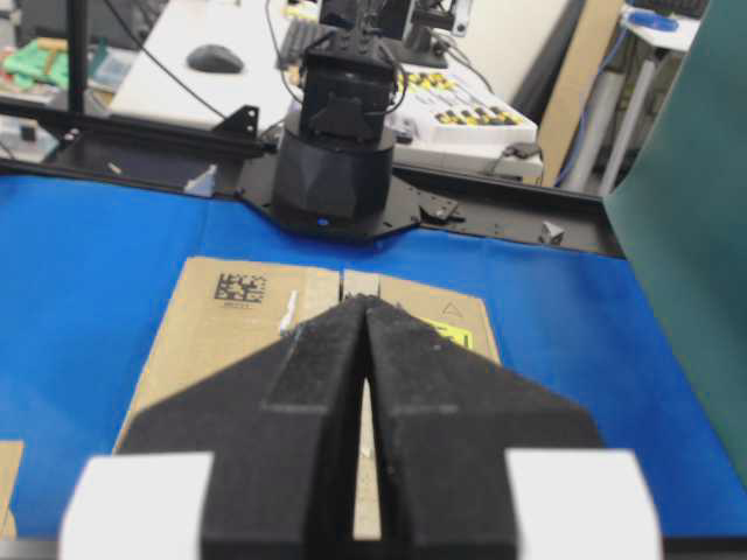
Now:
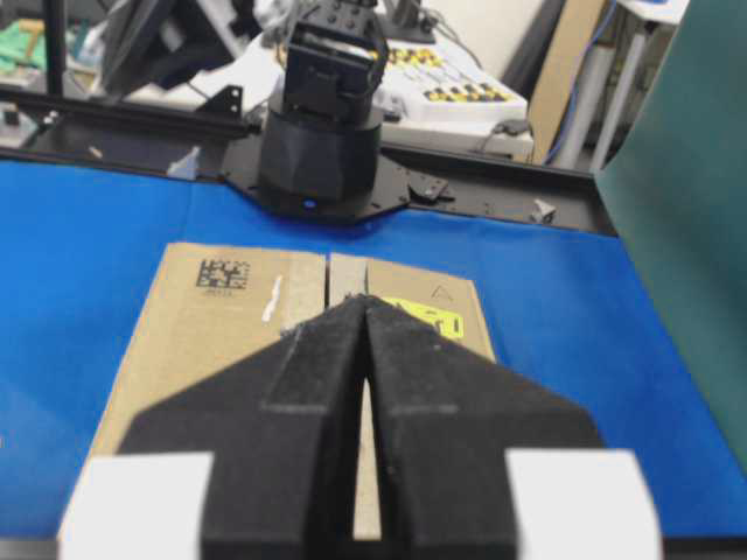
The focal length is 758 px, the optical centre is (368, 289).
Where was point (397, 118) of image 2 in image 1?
[409, 140]
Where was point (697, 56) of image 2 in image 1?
[704, 83]
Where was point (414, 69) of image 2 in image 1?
[426, 92]
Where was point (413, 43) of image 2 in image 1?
[425, 67]
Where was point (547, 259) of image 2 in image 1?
[556, 280]
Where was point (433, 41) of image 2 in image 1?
[445, 65]
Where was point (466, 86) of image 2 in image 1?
[477, 110]
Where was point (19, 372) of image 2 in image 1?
[39, 380]
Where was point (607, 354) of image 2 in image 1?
[614, 373]
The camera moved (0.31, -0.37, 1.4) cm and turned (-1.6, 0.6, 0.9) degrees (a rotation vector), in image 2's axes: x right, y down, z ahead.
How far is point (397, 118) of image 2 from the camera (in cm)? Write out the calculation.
In image 1: (409, 140)
Lens distortion: small
Without the rotation = (409, 140) rotated by (1.6, -0.6, -0.9) degrees = (399, 117)
Shift in x = 399 - 397 = 2 px, too small to triangulate
Estimated depth: about 121.4 cm
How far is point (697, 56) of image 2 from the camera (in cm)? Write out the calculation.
In image 1: (704, 83)
Lens distortion: small
Without the rotation = (704, 83) rotated by (1.6, -0.6, -0.9) degrees = (694, 56)
Shift in x = 694 - 697 = -3 px, too small to triangulate
Estimated depth: about 79.0 cm
